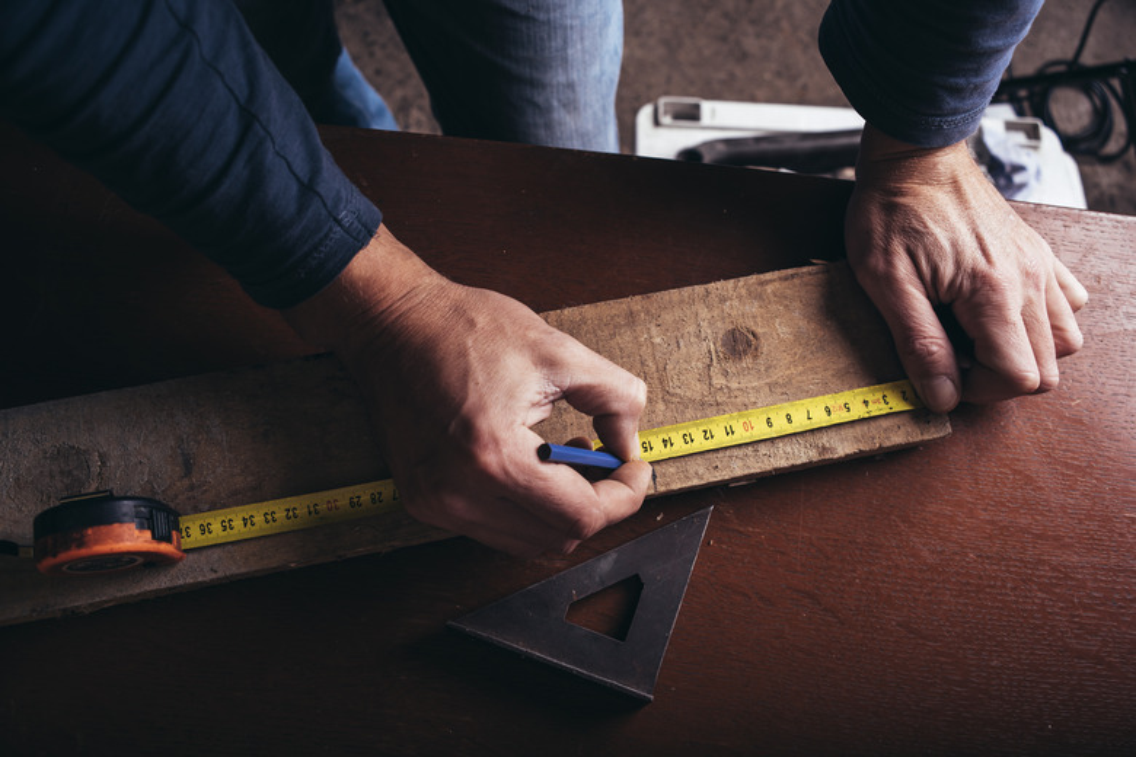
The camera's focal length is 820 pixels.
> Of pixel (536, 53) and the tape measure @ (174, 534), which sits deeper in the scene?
The more distant is pixel (536, 53).
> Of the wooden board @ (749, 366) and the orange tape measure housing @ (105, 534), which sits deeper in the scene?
The more distant is the wooden board.
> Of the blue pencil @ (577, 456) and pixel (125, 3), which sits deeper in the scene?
The more distant is the blue pencil @ (577, 456).
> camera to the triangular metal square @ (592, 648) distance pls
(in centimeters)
36.3 cm or so.
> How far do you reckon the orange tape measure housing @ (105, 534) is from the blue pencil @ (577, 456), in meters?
They're about 0.189 m apart.
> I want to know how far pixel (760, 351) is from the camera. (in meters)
Looks like 0.392 m.
